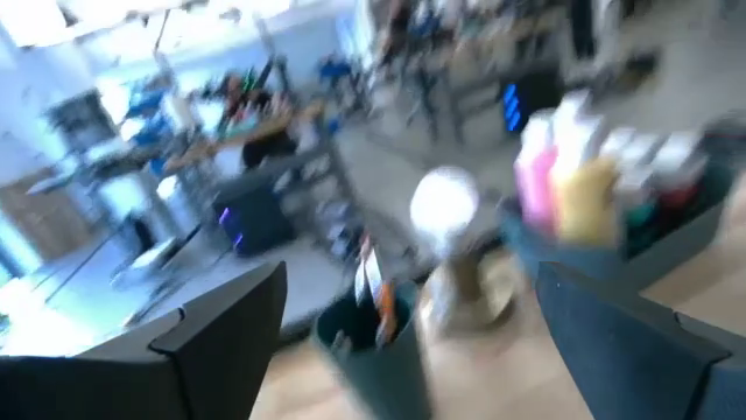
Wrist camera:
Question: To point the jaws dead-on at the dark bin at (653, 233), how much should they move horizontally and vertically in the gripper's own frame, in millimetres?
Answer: right: 253; down: 84

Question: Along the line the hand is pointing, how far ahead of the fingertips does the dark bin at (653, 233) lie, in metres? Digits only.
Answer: 0.231

